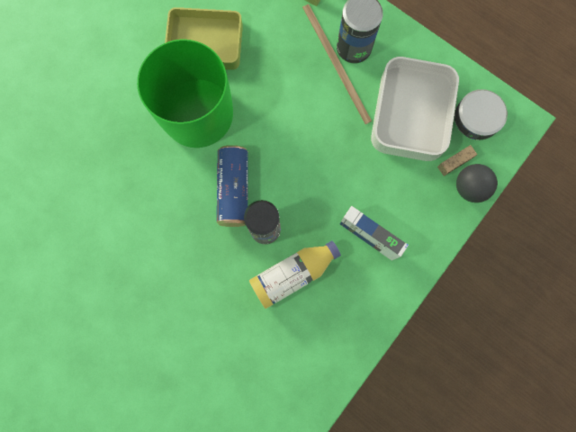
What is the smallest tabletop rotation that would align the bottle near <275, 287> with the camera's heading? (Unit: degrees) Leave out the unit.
61
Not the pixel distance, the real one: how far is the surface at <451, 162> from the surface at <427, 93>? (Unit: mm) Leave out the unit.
142
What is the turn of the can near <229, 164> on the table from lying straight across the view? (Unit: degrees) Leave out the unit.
89
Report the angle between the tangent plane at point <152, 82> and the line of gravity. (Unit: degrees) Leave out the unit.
1
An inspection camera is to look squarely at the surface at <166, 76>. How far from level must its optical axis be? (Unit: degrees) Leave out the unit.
2
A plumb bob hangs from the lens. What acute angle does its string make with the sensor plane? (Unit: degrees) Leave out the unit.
80
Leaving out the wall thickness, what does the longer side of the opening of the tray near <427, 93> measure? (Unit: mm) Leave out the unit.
161
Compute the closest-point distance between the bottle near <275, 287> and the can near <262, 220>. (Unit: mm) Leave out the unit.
38
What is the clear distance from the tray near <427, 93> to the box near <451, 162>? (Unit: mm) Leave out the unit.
13
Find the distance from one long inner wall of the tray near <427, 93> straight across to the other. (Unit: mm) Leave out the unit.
124
